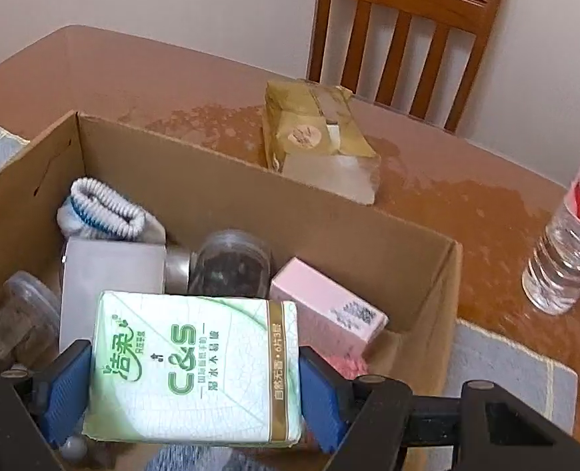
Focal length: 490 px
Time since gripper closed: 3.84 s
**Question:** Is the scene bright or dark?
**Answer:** Fairly bright

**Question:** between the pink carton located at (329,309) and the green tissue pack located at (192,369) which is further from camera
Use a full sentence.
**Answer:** Of the pair the pink carton located at (329,309) and the green tissue pack located at (192,369), the one farther out is the pink carton.

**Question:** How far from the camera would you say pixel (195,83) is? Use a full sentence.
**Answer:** In camera coordinates, pixel (195,83) has a depth of 567 millimetres.

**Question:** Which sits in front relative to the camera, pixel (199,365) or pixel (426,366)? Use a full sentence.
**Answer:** Pixel (199,365) and pixel (426,366) differ in depth, and the closer of them is pixel (199,365).

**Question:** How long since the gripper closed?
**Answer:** The gripper closed 3.84 s ago.

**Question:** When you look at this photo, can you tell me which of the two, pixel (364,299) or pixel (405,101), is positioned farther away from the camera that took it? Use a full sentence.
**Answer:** As for pixel (364,299) and pixel (405,101), the farther away is pixel (405,101).

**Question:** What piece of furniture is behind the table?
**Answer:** A wooden chair

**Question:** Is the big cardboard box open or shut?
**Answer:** Open

